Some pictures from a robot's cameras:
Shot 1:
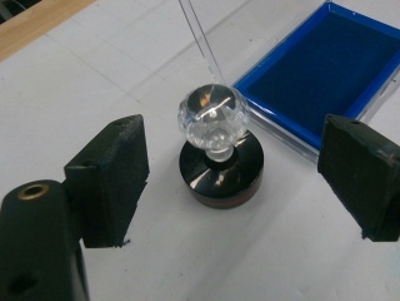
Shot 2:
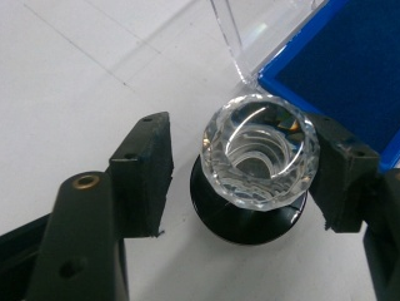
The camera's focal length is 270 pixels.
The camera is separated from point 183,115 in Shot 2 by 16 cm.
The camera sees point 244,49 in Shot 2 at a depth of 17 cm.
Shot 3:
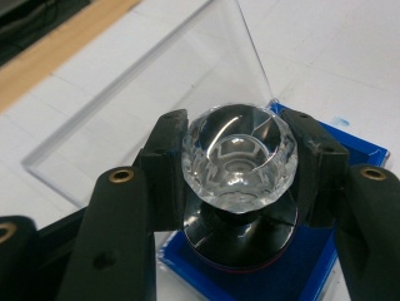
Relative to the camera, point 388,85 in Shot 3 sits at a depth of 21 cm.
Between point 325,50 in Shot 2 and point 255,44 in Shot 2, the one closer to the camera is point 325,50 in Shot 2.
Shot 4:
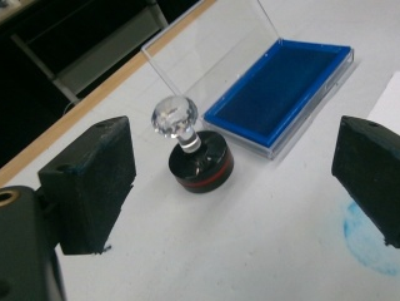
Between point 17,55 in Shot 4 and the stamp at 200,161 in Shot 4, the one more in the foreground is the stamp at 200,161 in Shot 4.
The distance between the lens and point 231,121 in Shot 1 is 12 cm.
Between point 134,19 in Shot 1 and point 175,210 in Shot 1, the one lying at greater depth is point 134,19 in Shot 1.
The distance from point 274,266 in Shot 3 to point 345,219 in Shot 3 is 8 cm.
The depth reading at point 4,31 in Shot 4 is 96 cm.
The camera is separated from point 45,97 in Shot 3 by 27 cm.
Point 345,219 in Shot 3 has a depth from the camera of 7 cm.
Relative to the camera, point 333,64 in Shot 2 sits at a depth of 15 cm.
